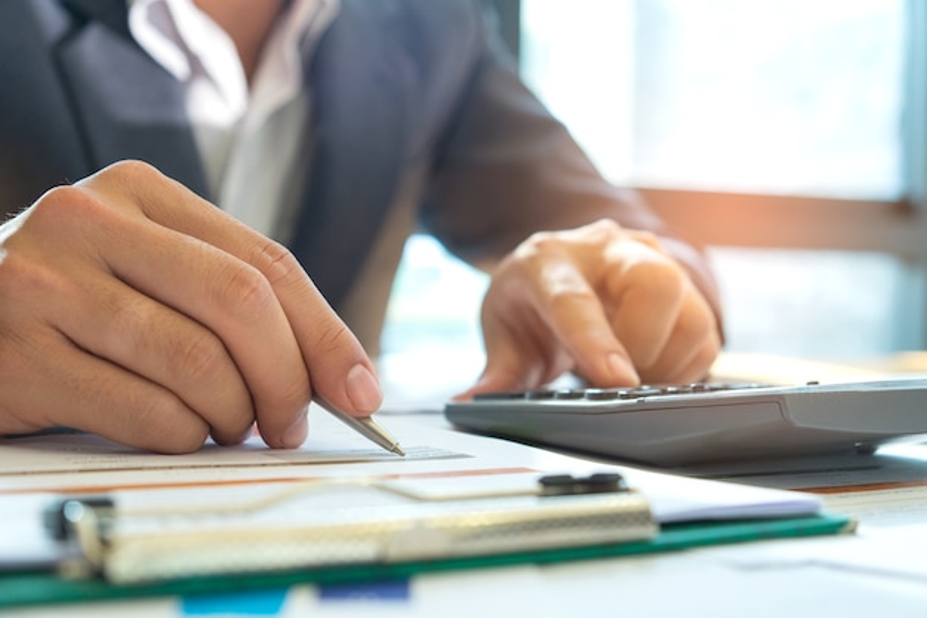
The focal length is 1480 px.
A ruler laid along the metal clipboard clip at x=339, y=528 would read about 11.8cm.
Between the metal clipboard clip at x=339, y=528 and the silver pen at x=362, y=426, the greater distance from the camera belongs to the silver pen.
